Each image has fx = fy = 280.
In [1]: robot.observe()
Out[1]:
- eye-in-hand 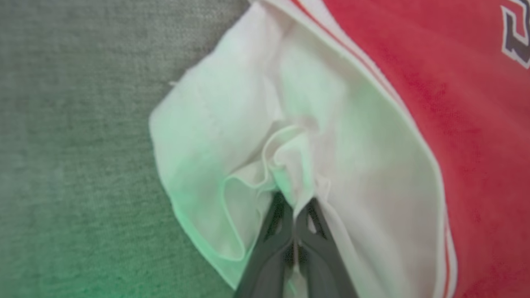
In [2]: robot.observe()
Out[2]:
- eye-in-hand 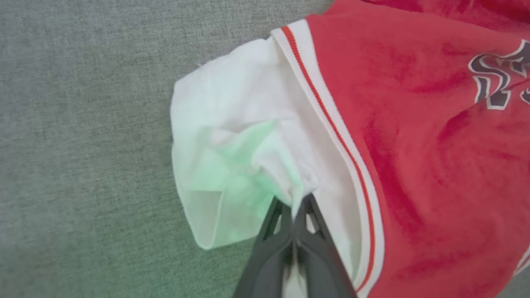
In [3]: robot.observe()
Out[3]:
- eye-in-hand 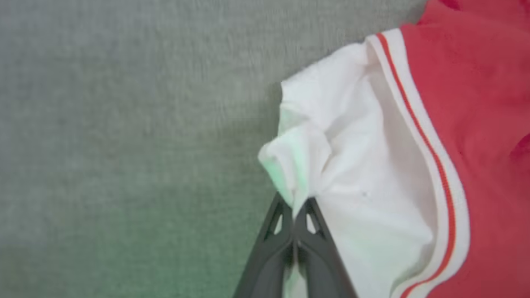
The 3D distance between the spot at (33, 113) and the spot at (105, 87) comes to three centimetres.
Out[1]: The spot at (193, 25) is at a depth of nine centimetres.
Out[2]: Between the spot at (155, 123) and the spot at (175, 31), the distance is five centimetres.
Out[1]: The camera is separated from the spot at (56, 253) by eight centimetres.
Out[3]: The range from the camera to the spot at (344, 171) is twelve centimetres.
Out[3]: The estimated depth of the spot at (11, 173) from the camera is twelve centimetres.
